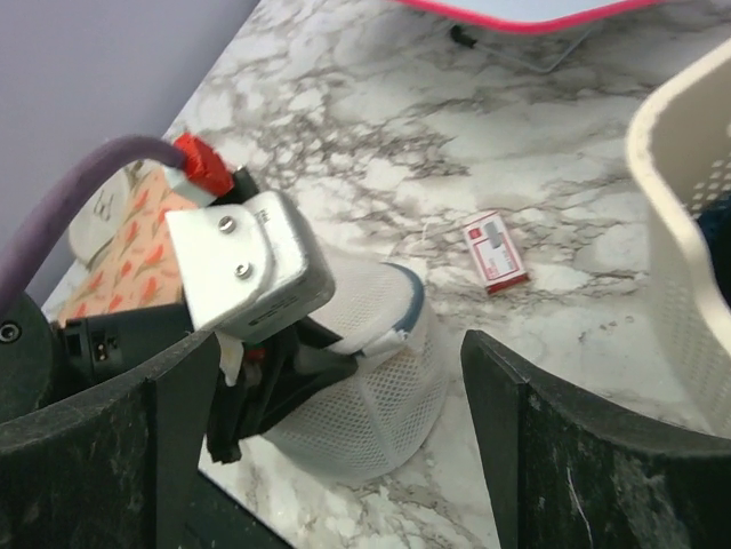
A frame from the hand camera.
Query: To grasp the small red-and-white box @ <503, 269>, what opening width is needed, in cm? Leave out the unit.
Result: 3.6
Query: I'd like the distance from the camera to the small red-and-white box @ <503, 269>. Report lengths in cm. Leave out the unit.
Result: 41.7
